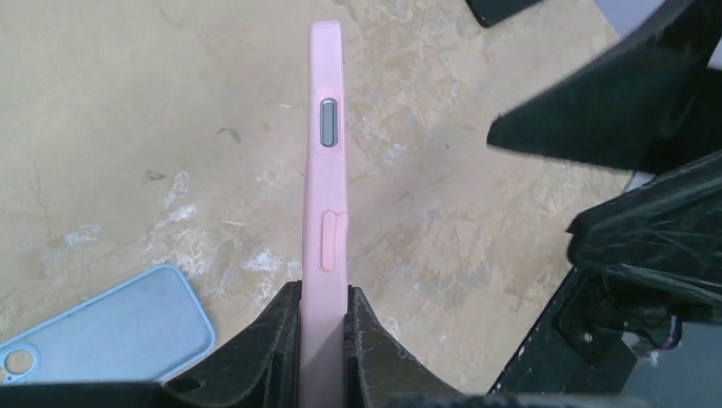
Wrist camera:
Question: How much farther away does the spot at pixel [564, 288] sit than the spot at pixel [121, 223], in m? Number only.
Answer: 0.146

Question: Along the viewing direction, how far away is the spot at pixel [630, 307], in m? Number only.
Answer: 0.487

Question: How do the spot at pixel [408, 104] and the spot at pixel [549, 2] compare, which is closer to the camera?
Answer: spot at pixel [408, 104]

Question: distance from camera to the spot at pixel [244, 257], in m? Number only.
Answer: 0.363

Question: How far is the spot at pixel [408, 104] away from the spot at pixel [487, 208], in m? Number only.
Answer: 0.132

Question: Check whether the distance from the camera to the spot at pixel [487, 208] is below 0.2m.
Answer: No

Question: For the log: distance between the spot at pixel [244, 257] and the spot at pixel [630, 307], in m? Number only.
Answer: 0.410

